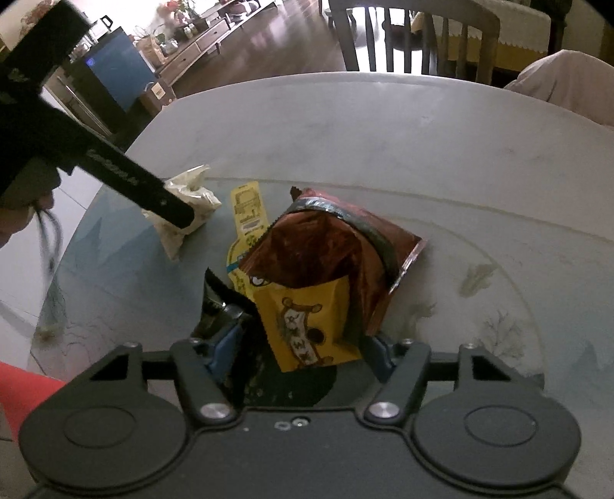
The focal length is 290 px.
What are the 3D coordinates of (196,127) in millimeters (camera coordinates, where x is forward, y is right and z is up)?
(340, -148, 165)

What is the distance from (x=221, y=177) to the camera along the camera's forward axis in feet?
0.912

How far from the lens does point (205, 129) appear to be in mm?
330

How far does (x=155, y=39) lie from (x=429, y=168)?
2.511m

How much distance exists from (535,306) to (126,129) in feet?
7.161

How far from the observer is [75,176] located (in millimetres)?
1276

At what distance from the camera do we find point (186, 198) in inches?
8.21

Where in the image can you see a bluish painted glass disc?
(480, 250)

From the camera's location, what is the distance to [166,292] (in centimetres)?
23.5

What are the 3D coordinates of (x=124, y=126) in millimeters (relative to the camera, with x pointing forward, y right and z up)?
(1549, -1248, 862)

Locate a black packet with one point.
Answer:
[216, 295]

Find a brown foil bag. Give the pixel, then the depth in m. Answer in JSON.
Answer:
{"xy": [327, 245], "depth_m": 0.132}

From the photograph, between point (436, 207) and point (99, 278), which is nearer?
point (436, 207)

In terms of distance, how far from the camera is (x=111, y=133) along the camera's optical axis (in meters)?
1.525

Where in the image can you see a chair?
(404, 34)

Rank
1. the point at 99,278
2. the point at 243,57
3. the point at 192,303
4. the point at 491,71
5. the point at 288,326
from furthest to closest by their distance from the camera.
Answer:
the point at 243,57
the point at 491,71
the point at 99,278
the point at 192,303
the point at 288,326

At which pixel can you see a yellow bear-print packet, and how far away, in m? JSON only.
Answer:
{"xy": [307, 322], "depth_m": 0.128}

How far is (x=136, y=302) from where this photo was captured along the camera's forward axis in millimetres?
241

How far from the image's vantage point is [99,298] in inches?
10.30

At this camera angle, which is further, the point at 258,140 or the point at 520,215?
the point at 258,140

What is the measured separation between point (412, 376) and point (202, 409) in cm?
5.5

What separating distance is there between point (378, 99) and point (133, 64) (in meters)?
2.022
